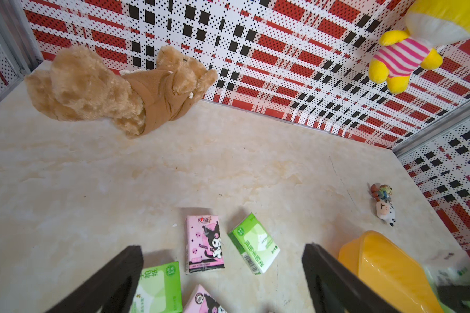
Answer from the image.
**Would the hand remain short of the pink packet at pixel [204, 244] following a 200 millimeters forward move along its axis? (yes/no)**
No.

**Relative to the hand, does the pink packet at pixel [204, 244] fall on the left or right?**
left

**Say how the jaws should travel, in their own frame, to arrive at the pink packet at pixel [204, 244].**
Left 24 millimeters; down 140 millimeters; forward 113 millimeters.

